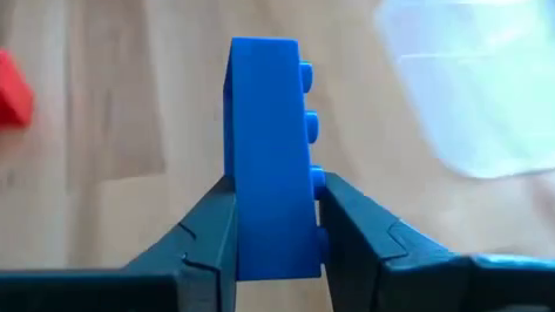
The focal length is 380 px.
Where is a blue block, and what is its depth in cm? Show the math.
Location: (270, 124)
Endpoints: (268, 39), (278, 278)
Apparent size = √((278 - 268)² + (278 - 39)²) = 239 px
Physical size ≈ 6.4 cm
Depth = focal length · physical size / apparent size = 380 · 6.4 / 239 = 10.2 cm
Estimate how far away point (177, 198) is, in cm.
17.3
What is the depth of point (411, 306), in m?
0.05
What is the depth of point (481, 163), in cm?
20.5
